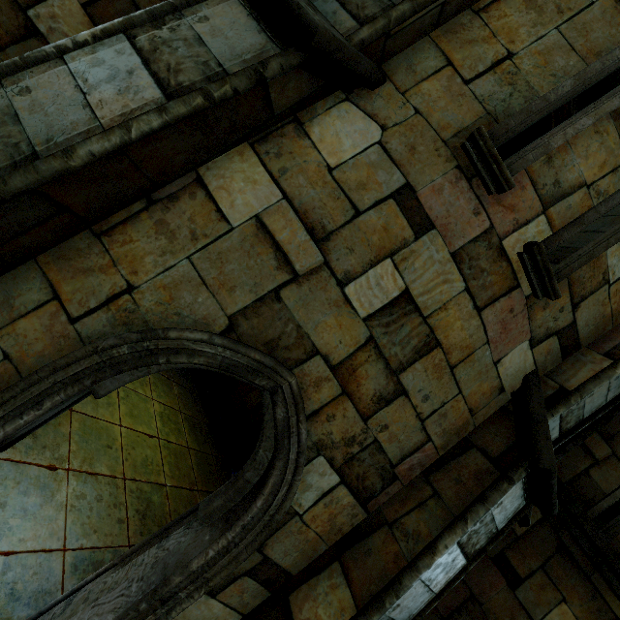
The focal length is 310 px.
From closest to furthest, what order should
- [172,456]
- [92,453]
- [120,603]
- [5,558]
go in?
[120,603], [5,558], [92,453], [172,456]

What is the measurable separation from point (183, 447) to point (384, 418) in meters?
7.16

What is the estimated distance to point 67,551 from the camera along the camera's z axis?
4.17m

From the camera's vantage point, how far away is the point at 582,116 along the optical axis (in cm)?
251

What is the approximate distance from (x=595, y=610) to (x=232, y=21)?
6.98 metres

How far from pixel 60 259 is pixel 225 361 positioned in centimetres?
138

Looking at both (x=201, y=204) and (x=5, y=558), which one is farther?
(x=5, y=558)

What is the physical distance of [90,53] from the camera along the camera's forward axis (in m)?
1.92

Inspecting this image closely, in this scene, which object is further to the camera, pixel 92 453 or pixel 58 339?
pixel 92 453

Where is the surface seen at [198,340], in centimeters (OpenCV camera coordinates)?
(-76, 21, 212)

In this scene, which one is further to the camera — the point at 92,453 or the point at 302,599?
the point at 92,453

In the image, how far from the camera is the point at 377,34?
221cm

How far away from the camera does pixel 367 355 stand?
95.9 inches

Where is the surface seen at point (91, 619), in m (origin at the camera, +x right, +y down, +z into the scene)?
(-1.72, 2.44, 2.44)

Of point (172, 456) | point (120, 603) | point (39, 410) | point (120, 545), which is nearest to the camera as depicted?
point (39, 410)

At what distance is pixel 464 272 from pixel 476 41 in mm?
1898

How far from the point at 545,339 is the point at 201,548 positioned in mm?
3517

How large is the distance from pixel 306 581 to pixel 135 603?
4.40ft

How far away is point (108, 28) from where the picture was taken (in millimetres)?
1946

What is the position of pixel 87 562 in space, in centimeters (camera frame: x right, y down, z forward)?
(-310, 352, 432)

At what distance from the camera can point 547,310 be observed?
281cm

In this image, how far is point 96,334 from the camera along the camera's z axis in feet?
7.03

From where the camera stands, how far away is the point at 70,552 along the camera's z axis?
13.8 ft
